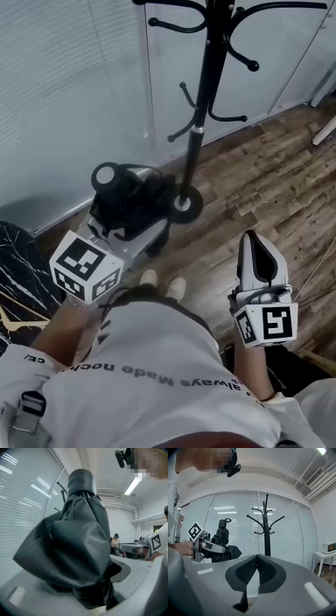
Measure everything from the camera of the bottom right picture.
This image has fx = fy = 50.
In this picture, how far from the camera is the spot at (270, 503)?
roughly 1044 mm
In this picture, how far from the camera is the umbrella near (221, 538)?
roughly 218 mm
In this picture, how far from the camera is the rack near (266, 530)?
roughly 519 mm
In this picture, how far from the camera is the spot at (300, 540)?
roughly 931 mm
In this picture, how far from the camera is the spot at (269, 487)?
roughly 1119 mm
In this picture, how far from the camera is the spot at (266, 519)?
roughly 535 mm
